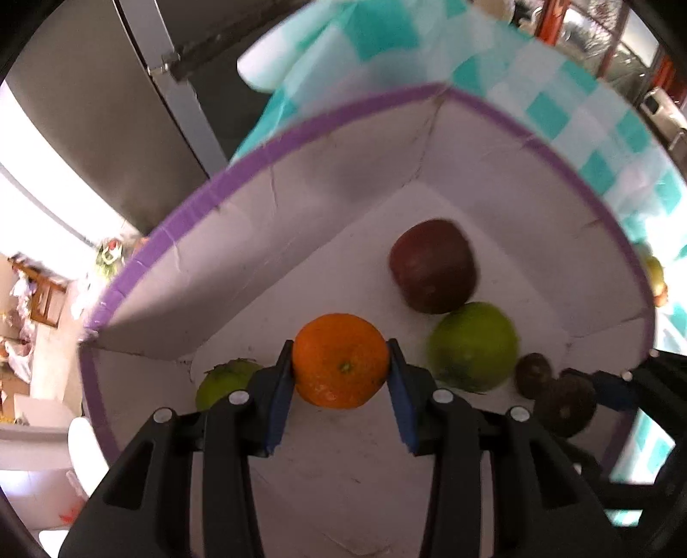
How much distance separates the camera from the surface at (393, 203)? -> Its depth is about 232mm.
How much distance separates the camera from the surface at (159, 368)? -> Its depth is about 151mm.
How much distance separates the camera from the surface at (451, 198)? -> Its depth is about 226mm.
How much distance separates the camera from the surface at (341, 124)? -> Its depth is about 130mm.
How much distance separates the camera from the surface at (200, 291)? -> Its depth is about 146mm.
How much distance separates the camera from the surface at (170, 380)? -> Its depth is about 156mm.
